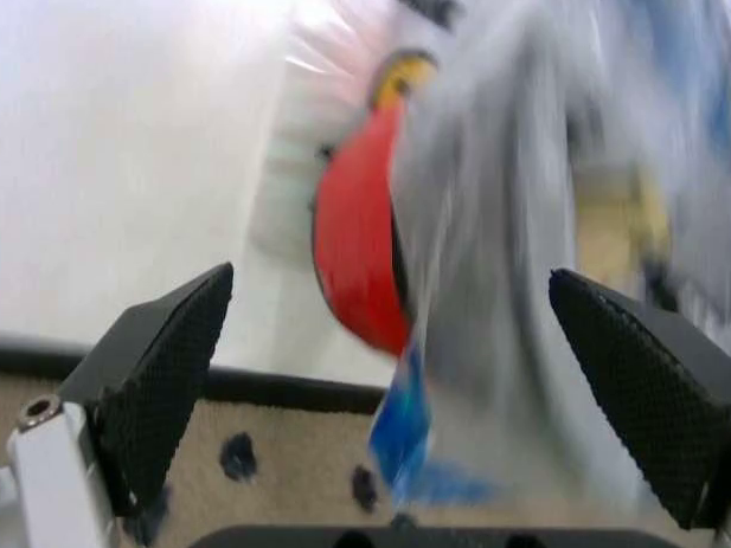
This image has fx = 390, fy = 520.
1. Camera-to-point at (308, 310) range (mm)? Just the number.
558
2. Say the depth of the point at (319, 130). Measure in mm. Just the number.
420
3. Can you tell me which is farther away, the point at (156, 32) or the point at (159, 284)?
point at (159, 284)
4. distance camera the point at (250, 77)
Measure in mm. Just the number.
401
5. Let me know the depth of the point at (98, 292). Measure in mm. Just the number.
467
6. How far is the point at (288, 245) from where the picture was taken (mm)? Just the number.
487
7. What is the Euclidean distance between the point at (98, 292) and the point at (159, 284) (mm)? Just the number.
70
